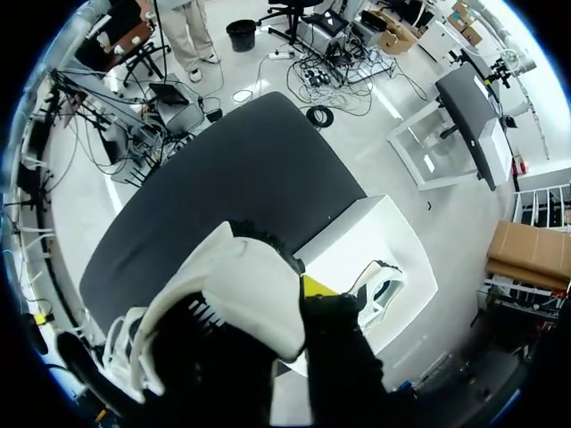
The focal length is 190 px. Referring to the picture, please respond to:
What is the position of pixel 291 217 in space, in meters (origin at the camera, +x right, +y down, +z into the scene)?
(0.005, 0.017, 0.450)

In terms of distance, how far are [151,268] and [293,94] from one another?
4.661ft

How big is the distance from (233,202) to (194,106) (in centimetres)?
87.0

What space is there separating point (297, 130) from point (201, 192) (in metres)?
0.293

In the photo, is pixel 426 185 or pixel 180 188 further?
pixel 426 185

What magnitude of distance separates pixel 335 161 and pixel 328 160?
20 millimetres

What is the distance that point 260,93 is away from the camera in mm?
1237

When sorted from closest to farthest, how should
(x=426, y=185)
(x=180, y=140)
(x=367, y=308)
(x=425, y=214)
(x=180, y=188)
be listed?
(x=367, y=308)
(x=180, y=188)
(x=180, y=140)
(x=426, y=185)
(x=425, y=214)

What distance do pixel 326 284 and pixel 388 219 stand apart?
0.220 m

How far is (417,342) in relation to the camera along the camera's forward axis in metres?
1.318

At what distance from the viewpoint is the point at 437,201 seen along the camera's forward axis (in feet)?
4.423

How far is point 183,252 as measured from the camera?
0.421m

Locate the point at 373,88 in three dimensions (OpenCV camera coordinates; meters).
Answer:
(0.769, -1.113, 1.334)

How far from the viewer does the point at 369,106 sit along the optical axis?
131.8cm

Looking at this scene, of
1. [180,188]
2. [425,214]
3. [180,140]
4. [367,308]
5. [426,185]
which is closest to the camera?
[367,308]

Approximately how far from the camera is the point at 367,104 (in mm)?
1316

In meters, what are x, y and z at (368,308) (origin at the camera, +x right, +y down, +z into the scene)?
(0.176, 0.221, 0.353)

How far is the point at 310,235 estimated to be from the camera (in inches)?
17.70

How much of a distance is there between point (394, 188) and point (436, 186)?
1.200 ft

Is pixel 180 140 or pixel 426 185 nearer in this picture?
pixel 180 140

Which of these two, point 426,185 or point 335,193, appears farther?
point 426,185

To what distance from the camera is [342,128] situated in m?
1.284

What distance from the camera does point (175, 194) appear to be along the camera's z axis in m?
0.425
